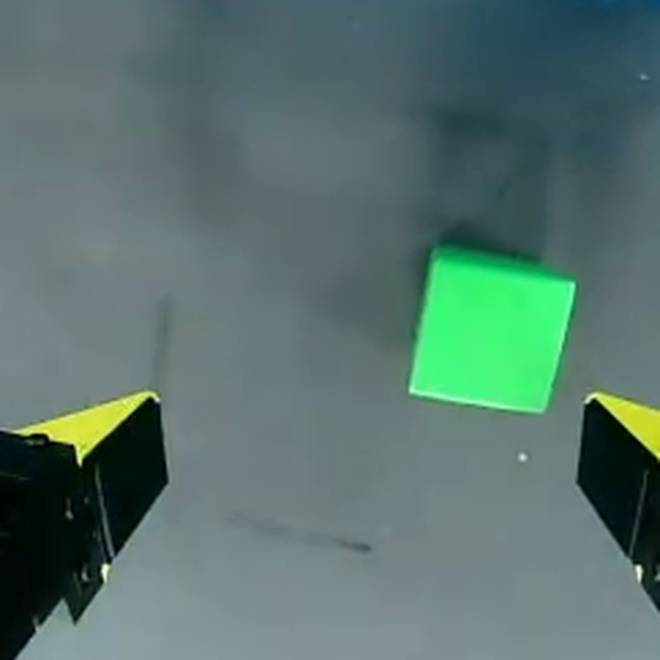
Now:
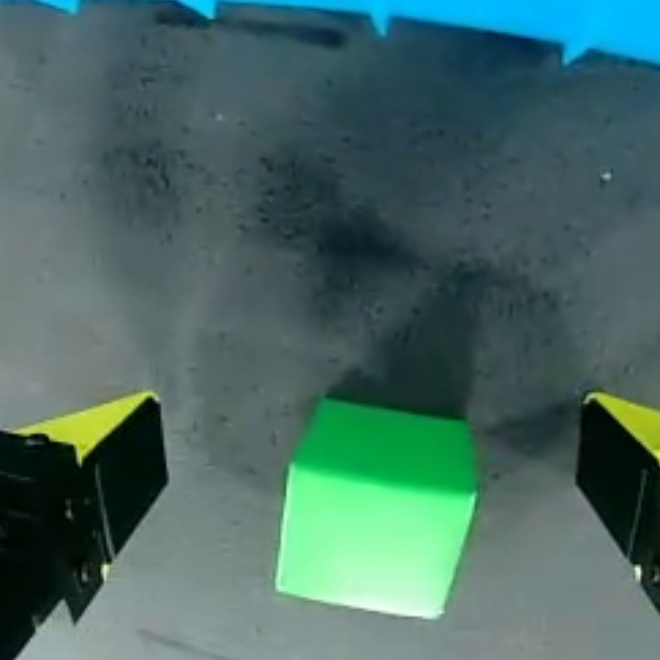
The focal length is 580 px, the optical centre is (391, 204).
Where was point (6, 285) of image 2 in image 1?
[143, 169]
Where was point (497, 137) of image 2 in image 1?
[565, 49]
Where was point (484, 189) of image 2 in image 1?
[556, 85]
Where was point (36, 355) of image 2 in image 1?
[166, 231]
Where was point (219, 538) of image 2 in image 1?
[325, 393]
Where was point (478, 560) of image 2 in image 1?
[551, 402]
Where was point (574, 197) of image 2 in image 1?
[620, 94]
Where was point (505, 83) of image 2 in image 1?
[570, 12]
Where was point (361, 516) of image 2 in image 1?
[484, 307]
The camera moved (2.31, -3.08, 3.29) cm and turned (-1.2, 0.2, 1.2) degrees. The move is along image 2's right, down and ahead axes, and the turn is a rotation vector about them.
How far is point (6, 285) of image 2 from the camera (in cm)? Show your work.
Match in image 1: (143, 169)
Lens distortion: too large to triangulate
Depth by eye: about 11.6 cm
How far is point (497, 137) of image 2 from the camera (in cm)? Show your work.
Match in image 1: (565, 49)
Lens distortion: too large to triangulate
Depth by eye: about 10.5 cm
